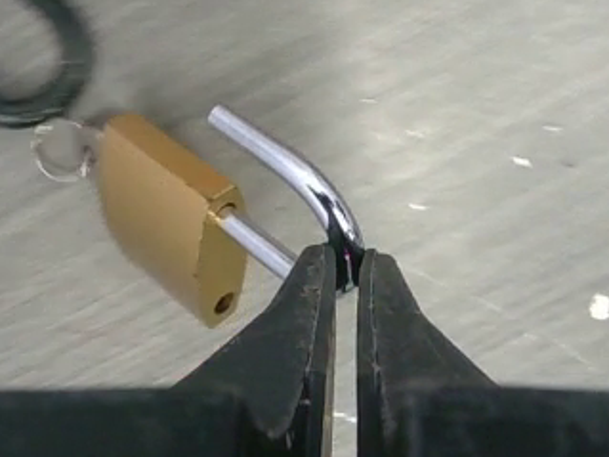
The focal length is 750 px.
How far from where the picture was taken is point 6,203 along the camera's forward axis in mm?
222

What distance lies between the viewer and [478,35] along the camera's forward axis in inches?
8.32

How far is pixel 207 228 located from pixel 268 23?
0.212 feet

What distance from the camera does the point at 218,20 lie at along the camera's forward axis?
0.21 metres

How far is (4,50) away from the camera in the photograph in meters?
0.21

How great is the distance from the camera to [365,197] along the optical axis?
0.738ft

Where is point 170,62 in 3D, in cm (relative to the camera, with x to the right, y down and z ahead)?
(-3.7, -4.7, 21.1)

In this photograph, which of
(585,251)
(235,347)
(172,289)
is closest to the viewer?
(235,347)

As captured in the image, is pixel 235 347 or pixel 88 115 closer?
pixel 235 347

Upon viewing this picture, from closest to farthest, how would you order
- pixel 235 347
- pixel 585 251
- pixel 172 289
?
pixel 235 347
pixel 172 289
pixel 585 251

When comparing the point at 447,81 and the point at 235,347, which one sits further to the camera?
the point at 447,81

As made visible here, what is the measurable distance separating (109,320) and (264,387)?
16.2 centimetres

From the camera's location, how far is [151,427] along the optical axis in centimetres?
3.5

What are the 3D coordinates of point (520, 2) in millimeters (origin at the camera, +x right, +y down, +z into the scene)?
(62, -65, 209)

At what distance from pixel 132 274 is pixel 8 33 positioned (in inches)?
3.03

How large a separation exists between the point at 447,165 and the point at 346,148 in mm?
31

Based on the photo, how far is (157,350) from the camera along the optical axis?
238 mm

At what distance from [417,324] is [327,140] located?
0.12 meters

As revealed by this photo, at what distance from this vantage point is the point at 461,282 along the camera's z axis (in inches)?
9.22

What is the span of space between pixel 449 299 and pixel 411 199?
35 mm

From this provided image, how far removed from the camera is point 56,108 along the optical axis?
0.21 meters

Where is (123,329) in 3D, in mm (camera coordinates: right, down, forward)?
(-55, 31, 235)
